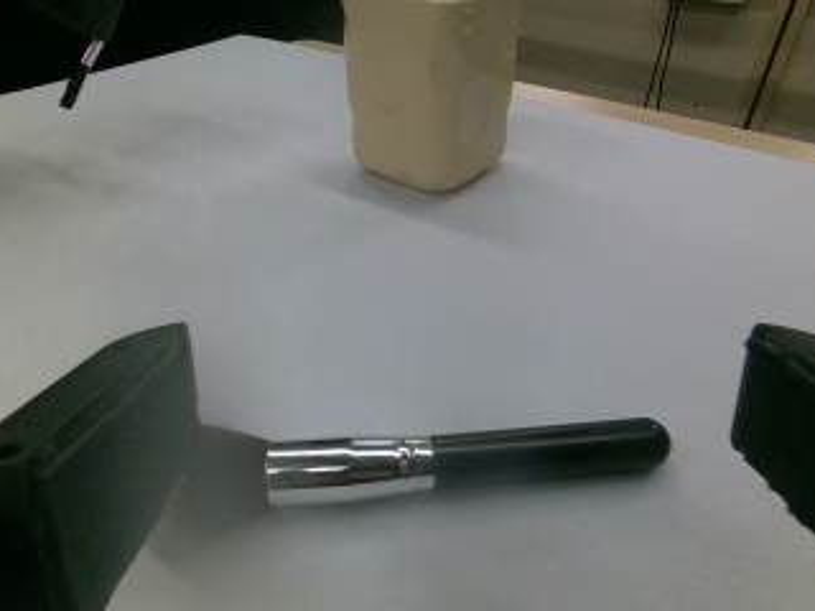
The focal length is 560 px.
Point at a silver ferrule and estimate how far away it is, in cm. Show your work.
Pixel: (322, 472)
Edge pixels: (265, 475), (430, 465)
Apparent span = sqrt((430 - 265)^2 + (475 - 465)^2) = 165 px
Actual span ≈ 5.0 cm
Depth = focal length * actual span / apparent span = 560 * 5.0 / 165 = 17.0 cm
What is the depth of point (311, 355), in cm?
23.1
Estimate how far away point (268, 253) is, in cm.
29.2
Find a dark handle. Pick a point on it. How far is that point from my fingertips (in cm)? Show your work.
Where the fingertips would meet: pixel (457, 336), depth ≈ 11.2 cm
Dark handle: pixel (615, 446), depth ≈ 17.7 cm
Ahead = object depth - fingertip depth = 17.7 - 11.2 = 6.5 cm
Right of the fingertips ≈ 5.6 cm
Down from the fingertips ≈ 3.9 cm
Straight-line distance = sqrt(ahead^2 + right^2 + down^2) = sqrt(6.5^2 + 5.6^2 + 3.9^2) = 9.4 cm
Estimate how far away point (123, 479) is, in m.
0.066
